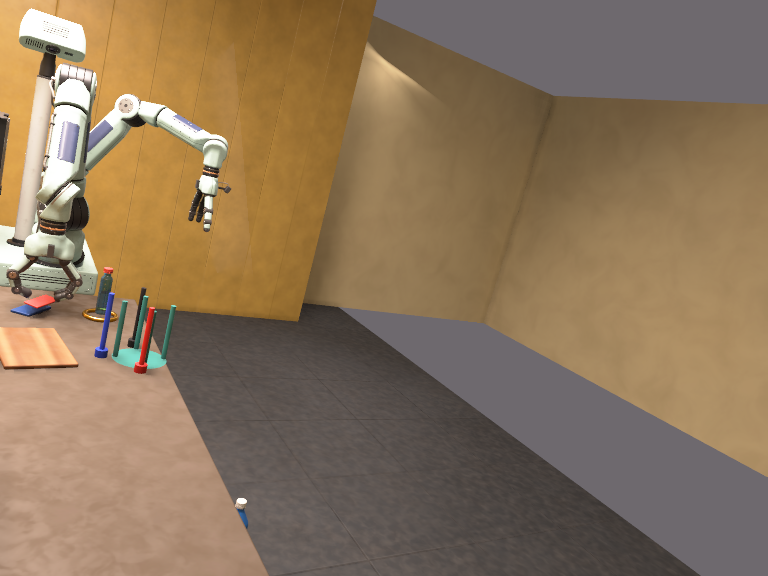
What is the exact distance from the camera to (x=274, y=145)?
446.2cm

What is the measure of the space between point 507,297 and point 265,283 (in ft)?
10.139

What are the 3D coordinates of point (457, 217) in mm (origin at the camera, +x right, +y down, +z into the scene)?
(796, -763, 6322)

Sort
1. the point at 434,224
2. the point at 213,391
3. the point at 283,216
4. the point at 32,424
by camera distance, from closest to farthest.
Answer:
the point at 32,424, the point at 213,391, the point at 283,216, the point at 434,224

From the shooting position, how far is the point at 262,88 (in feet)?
14.075

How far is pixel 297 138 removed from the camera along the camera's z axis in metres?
4.537

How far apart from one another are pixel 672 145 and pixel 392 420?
3711 mm

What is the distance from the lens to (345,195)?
556.4 cm

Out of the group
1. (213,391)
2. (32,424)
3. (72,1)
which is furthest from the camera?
(72,1)

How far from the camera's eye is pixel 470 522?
104.57 inches

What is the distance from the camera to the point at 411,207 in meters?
5.984

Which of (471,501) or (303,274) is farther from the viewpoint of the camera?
(303,274)

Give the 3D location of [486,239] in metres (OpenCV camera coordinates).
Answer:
(1.163, -0.550, 6.626)

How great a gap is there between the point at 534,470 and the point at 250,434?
1635 mm

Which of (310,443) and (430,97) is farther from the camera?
(430,97)

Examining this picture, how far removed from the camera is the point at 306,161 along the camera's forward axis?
463.0cm

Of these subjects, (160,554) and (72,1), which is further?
(72,1)

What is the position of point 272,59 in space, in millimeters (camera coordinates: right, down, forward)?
(-814, -1669, 4264)

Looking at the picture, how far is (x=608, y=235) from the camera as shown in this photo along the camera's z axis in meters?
5.697

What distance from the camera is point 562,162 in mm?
6279

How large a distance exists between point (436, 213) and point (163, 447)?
530.0 cm

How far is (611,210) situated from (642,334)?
4.120ft

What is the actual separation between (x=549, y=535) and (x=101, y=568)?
7.911ft
